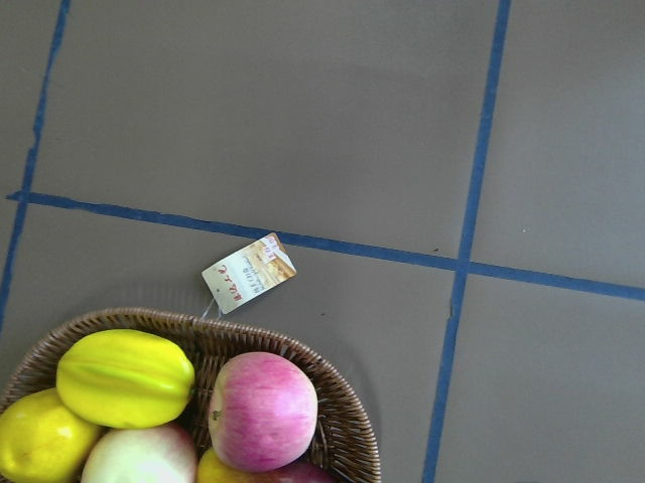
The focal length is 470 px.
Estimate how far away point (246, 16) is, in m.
0.420
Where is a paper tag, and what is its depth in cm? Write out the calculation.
Location: (252, 271)
Opposite edges: (213, 292), (284, 252)
Size in pixels = sqrt((284 - 213)^2 + (292 - 252)^2) = 81 px
Actual size ≈ 7.0 cm
Distance = focal length * actual size / size in pixels = 470 * 7.0 / 81 = 40.6 cm
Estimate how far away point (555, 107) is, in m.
0.393
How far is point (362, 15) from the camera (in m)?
0.412
